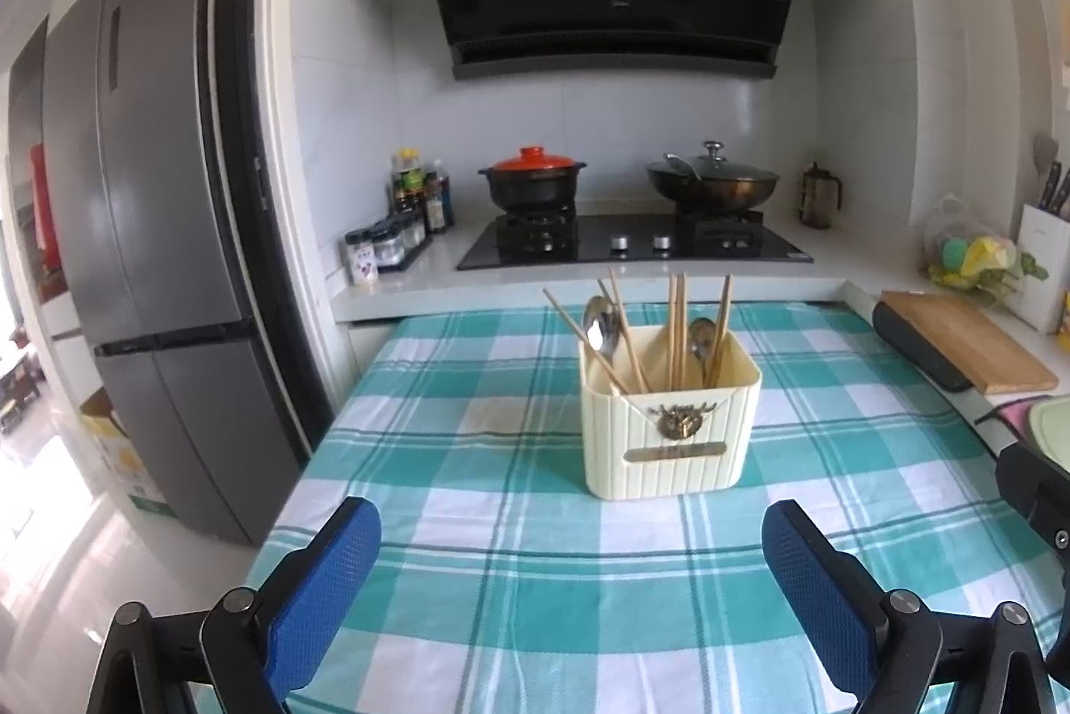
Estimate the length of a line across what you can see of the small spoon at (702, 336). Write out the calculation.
True span: about 5.6 cm
Endpoints: (702, 318), (702, 370)
Span in pixels = 370 - 318 = 52 px
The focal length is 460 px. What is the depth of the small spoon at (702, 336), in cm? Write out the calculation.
Depth = focal length * true span / span in pixels = 460 * 5.6 / 52 = 49.5 cm
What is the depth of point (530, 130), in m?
1.178
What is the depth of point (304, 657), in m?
0.066
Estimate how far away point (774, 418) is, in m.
0.529
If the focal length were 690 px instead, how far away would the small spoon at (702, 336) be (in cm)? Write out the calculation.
Depth = focal length * true span / span in pixels = 690 * 5.6 / 52 = 74.3 cm
